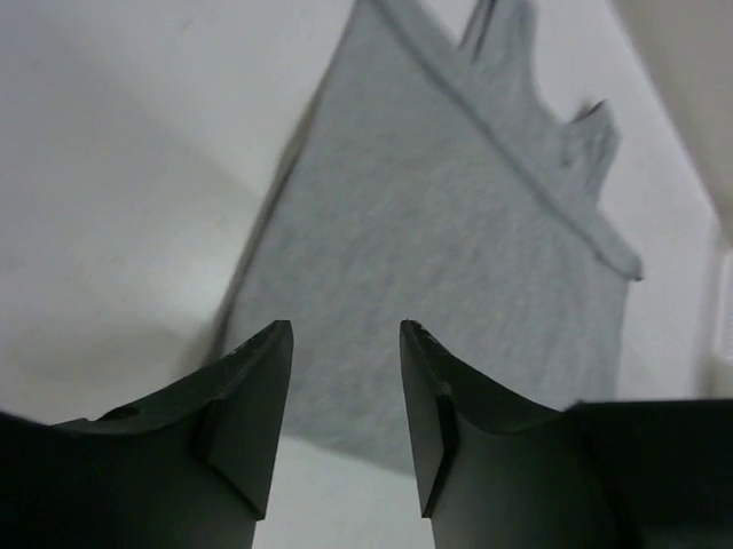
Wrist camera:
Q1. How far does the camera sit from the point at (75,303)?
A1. 165 millimetres.

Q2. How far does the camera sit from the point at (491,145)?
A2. 326 millimetres.

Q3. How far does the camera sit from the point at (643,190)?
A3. 497 millimetres.

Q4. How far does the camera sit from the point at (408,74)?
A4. 277 millimetres.

